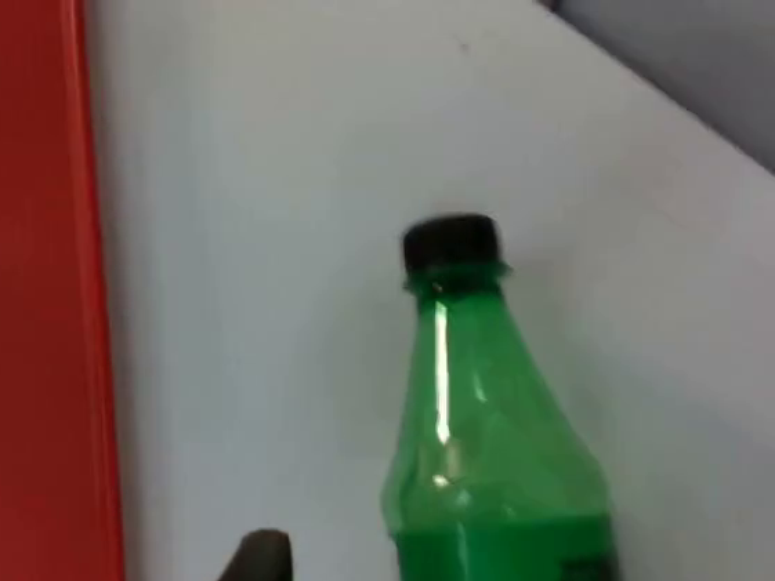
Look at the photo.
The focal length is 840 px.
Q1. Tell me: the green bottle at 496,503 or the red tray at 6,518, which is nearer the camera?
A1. The green bottle is closer to the camera.

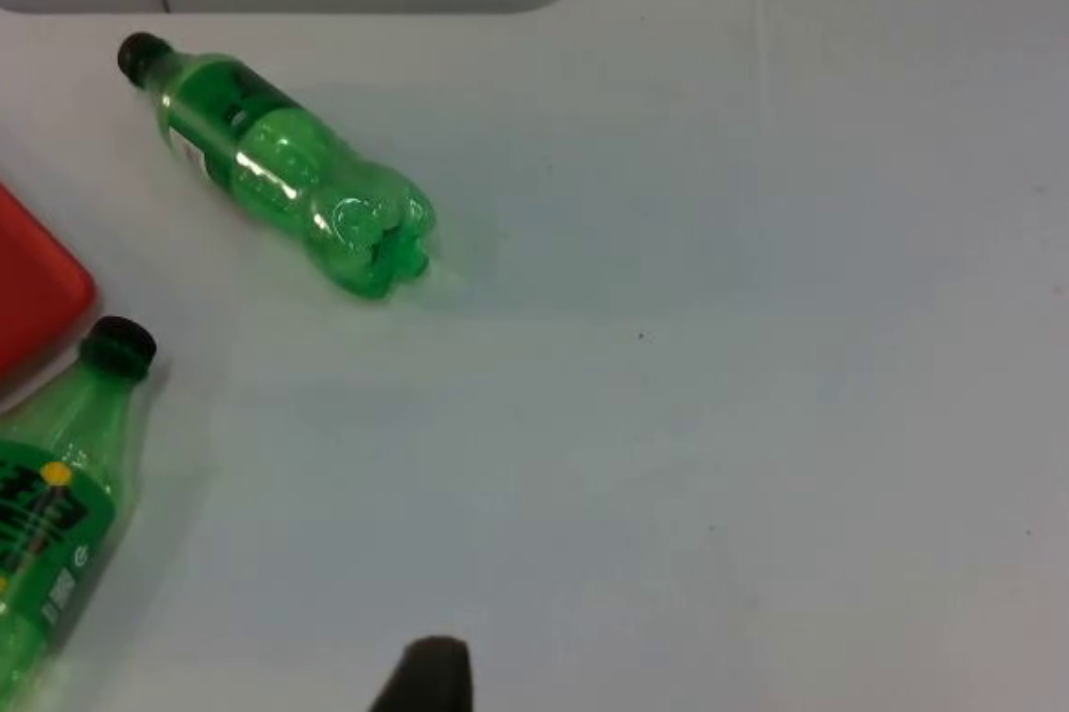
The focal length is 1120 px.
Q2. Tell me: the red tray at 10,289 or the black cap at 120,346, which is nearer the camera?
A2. The black cap is closer to the camera.

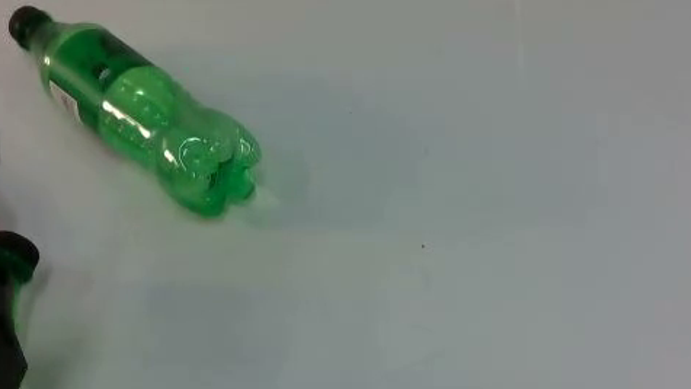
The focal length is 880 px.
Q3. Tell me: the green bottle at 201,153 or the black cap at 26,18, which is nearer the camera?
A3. The green bottle is closer to the camera.

